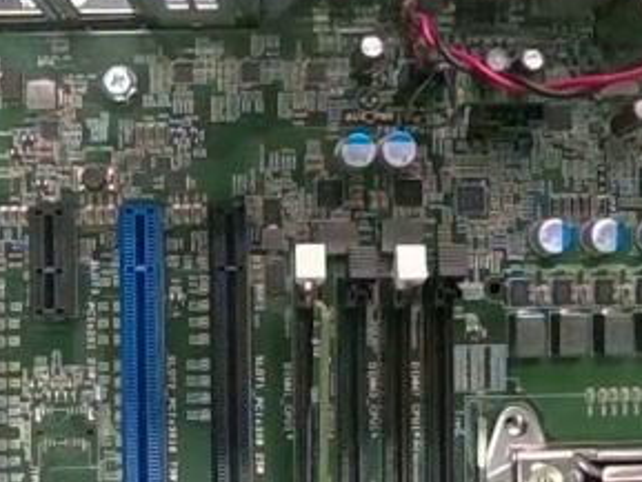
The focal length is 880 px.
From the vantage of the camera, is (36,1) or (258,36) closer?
(36,1)

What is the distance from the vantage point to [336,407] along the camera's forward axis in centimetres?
20.6

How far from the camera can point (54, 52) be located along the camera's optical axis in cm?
20.5

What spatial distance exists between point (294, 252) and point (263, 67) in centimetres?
4.8

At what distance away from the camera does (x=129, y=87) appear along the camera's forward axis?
20.6 cm

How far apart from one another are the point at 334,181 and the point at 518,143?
45 millimetres

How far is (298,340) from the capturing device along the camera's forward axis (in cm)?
20.6

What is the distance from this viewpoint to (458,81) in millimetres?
210

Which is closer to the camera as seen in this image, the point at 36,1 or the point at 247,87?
the point at 36,1

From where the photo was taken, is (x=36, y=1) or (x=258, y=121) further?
(x=258, y=121)

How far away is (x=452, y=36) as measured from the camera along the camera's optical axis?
20.9 cm

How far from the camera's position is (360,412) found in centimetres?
20.6

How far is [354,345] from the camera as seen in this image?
0.677 feet

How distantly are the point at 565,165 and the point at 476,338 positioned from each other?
0.153 feet

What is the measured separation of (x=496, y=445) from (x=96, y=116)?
0.123 m

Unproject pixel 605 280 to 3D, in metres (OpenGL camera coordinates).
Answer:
(0.068, -0.010, -0.212)

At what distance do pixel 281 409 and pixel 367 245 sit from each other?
0.044 m

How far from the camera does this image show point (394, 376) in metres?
0.207

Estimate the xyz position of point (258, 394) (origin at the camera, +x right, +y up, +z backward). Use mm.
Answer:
(-15, -36, -206)

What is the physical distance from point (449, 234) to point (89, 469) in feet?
0.334

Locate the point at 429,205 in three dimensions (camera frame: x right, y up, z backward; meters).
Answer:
(0.026, 0.008, -0.210)
